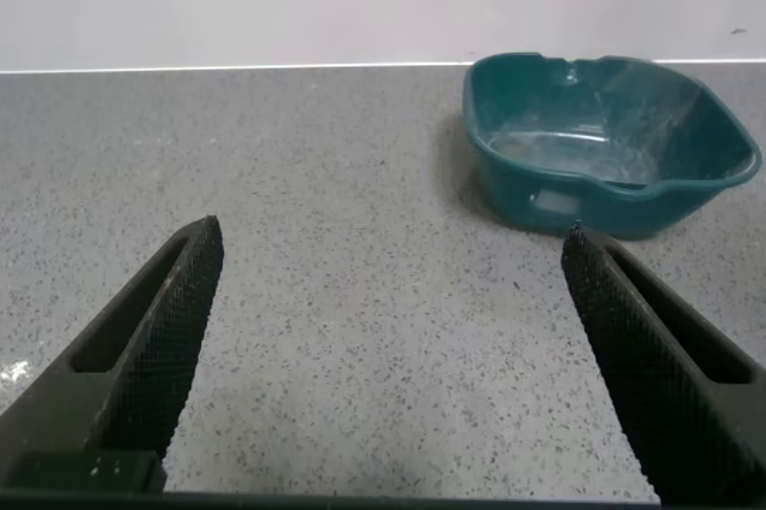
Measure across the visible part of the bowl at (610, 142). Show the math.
Physical size ≈ 19.9 cm
Opposite edges: (472, 142), (759, 152)
Apparent size = √((759 - 472)² + (152 - 142)²) = 287 px
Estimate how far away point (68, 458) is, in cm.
6.2
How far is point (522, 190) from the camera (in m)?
0.344
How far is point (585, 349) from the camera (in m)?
0.305
